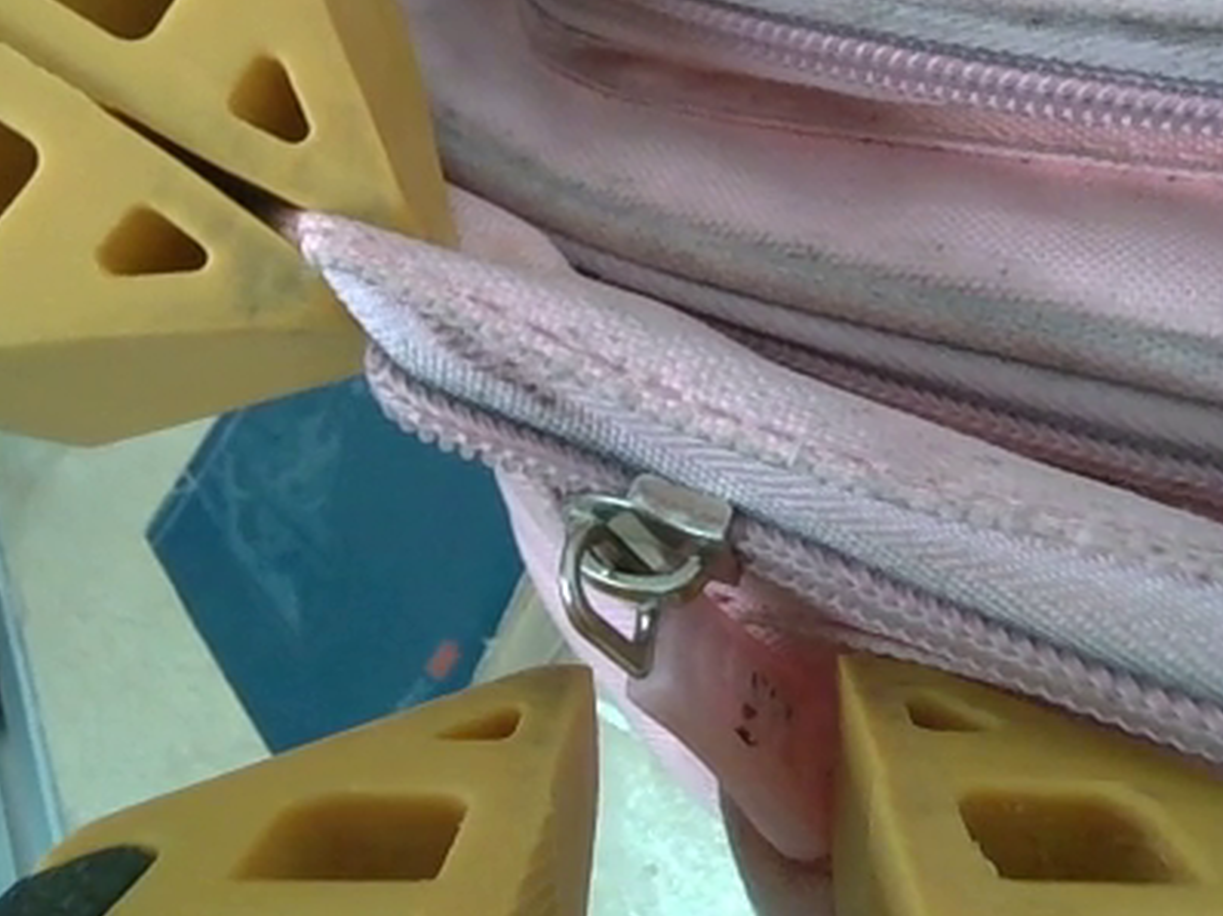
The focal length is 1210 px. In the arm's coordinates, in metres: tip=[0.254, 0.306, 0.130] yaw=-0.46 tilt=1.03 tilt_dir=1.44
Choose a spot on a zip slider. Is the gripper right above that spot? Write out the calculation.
Zip slider: pixel (640, 560)
Spot straight below the gripper: (717, 718)
Gap right in the image: about 0.004 m
Gap up in the image: about 0.008 m
Image right, in the arm's axes = (cos(yaw), sin(yaw)) = (cos(-0.46), sin(-0.46)) = (0.896, -0.444)
Image up, in the arm's axes = (-sin(yaw), cos(yaw)) = (0.444, 0.896)
Move = gap right * image right + gap up * image up = 0.004 * (0.896, -0.444) + 0.008 * (0.444, 0.896) = (0.007, 0.005) m
New position = tip + move = (0.254, 0.306) + (0.007, 0.005) = (0.261, 0.311) m
Length of the move = sqrt(0.007^2 + 0.005^2) = 0.009 m
Lined up (within 0.02 m)? 0.009 < 0.02, so yes
